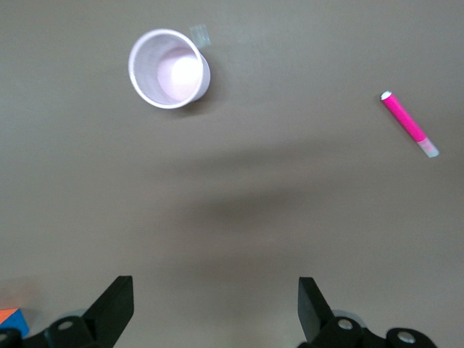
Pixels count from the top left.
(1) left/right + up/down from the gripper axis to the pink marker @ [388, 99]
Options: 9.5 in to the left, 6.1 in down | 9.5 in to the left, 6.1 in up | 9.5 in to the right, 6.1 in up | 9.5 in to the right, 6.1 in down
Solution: 9.5 in to the right, 6.1 in up
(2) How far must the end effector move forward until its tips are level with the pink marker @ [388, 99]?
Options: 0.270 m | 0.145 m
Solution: 0.270 m
